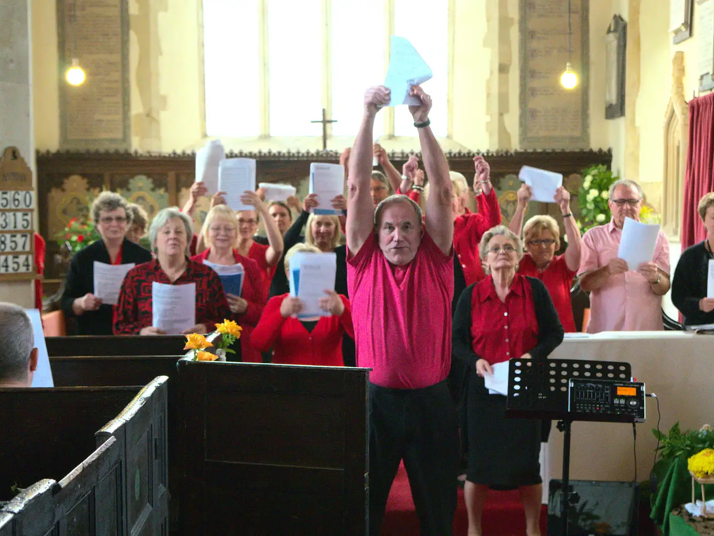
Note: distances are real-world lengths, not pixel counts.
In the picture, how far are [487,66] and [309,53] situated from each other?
7.78 feet

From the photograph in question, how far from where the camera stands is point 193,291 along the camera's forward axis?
367cm

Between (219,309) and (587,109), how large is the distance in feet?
25.0

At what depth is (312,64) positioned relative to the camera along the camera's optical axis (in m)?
10.9

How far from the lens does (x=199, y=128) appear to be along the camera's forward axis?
1076 centimetres

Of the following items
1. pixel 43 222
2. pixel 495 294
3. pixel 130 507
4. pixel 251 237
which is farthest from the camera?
pixel 43 222

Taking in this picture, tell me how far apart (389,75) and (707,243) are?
2.42 meters

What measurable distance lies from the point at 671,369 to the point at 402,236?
200cm

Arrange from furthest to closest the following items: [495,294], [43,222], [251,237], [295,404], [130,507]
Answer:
[43,222] > [251,237] > [495,294] > [295,404] > [130,507]

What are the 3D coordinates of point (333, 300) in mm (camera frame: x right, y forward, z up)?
(-106, 3655, -145)

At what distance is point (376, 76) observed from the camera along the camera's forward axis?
1093cm

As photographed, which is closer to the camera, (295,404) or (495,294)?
(295,404)

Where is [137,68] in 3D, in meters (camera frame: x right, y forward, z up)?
(-2.76, 10.34, 2.50)

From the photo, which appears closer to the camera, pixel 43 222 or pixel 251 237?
pixel 251 237

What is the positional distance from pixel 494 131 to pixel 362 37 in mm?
2200

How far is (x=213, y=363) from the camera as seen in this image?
258 cm

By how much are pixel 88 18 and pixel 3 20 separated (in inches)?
165

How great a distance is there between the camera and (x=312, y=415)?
2487mm

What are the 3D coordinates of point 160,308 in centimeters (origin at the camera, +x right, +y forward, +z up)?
(-87, 366, -18)

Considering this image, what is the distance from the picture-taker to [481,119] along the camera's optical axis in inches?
411

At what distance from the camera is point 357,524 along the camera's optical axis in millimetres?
2429

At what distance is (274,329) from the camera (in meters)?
3.82

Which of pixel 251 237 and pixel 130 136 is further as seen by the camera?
pixel 130 136
